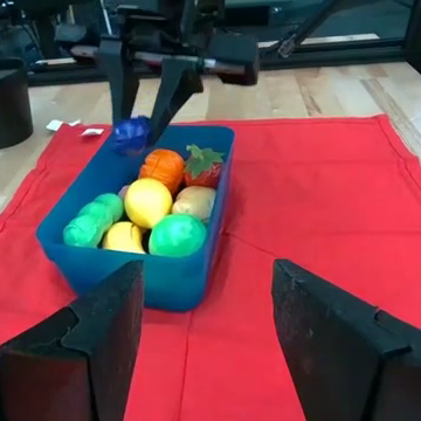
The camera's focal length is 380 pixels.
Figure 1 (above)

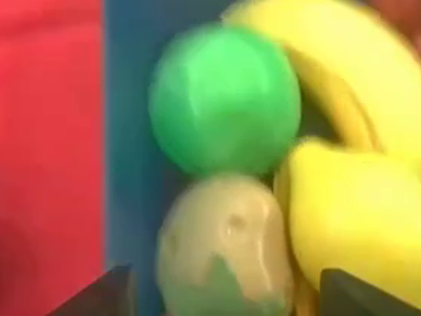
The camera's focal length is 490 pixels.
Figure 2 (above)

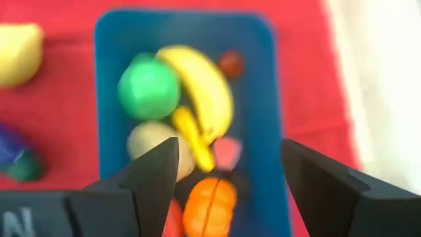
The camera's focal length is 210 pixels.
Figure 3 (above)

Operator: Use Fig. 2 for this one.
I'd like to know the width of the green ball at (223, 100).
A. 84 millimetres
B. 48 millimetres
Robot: B
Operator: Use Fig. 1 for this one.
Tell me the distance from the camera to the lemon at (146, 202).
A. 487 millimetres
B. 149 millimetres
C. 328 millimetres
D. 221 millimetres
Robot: C
